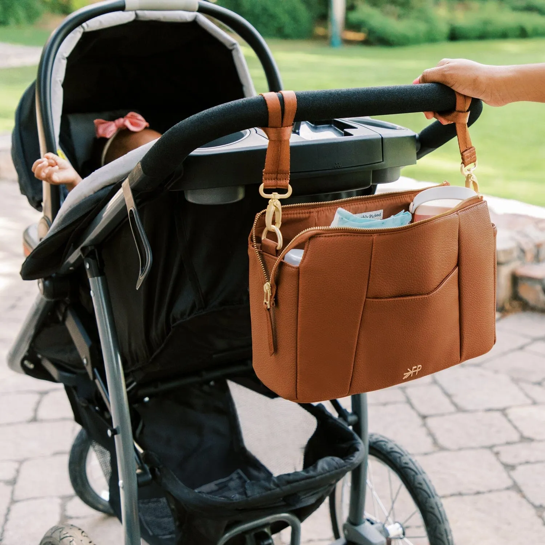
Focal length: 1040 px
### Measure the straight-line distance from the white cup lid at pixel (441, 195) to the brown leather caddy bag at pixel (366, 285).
0.21 metres

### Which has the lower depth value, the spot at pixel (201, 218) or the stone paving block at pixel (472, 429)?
the spot at pixel (201, 218)

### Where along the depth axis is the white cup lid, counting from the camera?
1.47 metres

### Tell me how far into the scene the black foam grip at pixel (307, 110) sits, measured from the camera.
1.31 metres

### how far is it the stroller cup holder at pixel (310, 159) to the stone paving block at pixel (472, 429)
1.40 metres

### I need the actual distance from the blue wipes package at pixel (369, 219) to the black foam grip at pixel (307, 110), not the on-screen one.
0.20 metres

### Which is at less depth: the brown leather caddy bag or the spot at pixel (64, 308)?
the brown leather caddy bag

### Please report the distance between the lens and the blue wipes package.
1.43 metres

